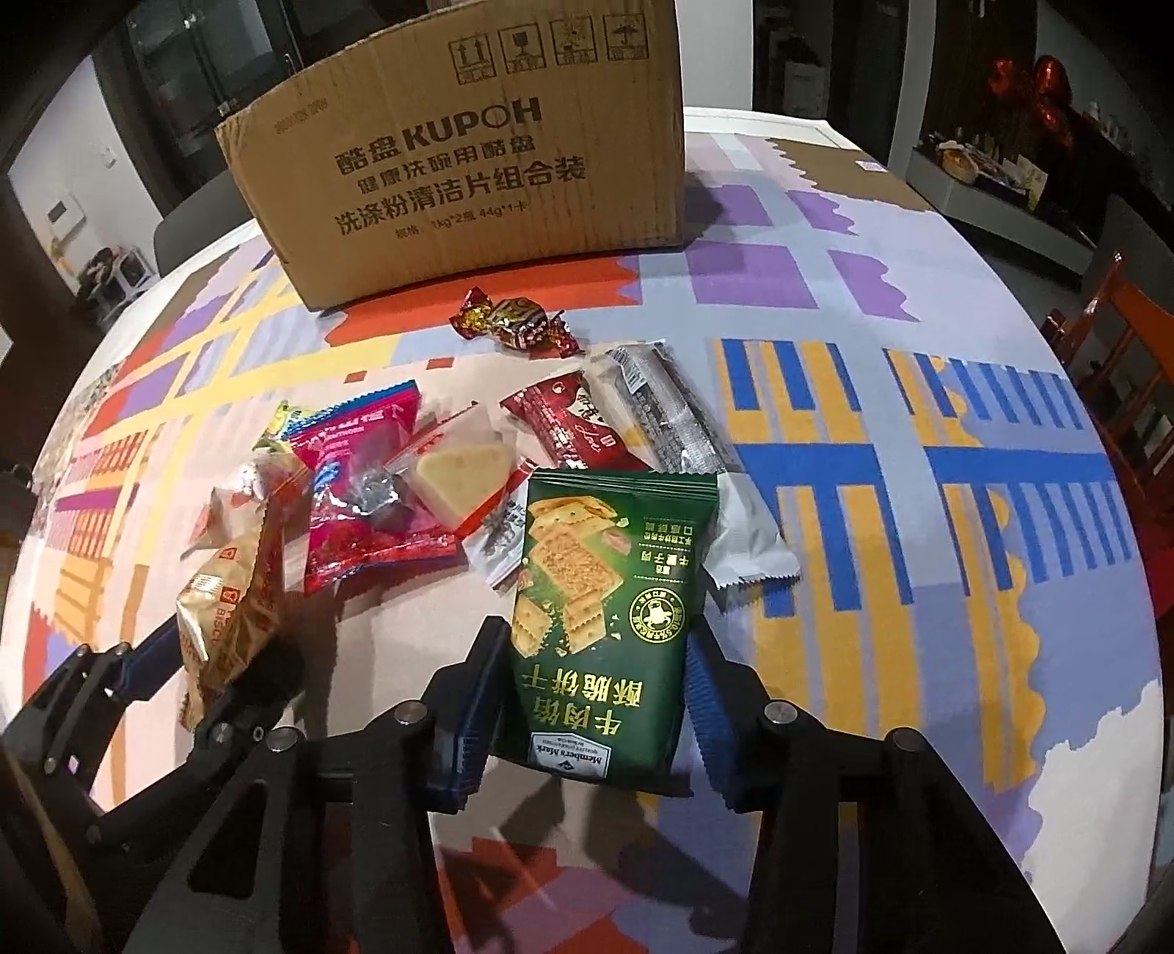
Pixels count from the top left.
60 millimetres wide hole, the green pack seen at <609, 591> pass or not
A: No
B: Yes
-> B: Yes
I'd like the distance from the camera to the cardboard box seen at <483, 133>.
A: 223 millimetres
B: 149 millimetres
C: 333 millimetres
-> B: 149 millimetres
